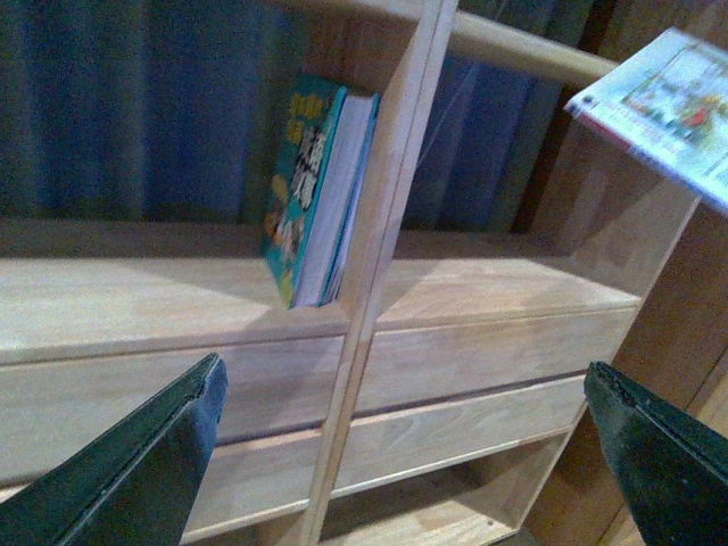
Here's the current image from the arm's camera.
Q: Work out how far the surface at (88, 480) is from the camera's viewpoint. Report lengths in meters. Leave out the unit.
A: 0.064
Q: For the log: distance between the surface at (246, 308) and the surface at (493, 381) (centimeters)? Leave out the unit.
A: 41.8
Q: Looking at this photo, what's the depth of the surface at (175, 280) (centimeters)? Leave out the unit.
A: 53.5
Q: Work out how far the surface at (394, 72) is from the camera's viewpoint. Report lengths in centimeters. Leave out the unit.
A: 43.2
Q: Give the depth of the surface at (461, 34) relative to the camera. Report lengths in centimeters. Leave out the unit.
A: 43.0
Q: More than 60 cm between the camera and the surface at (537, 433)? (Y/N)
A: Y
